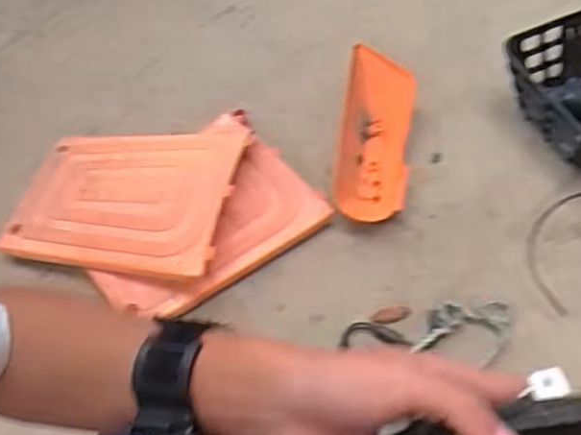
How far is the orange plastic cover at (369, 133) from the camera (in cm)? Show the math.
Edge pixels: (386, 56), (364, 223)
True size ≈ 26.8 cm
Size in pixels = √((386 - 364)² + (223 - 56)²) = 168 px
Focal length ≈ 690 px
Depth = focal length · true size / size in pixels = 690 · 26.8 / 168 = 110.1 cm
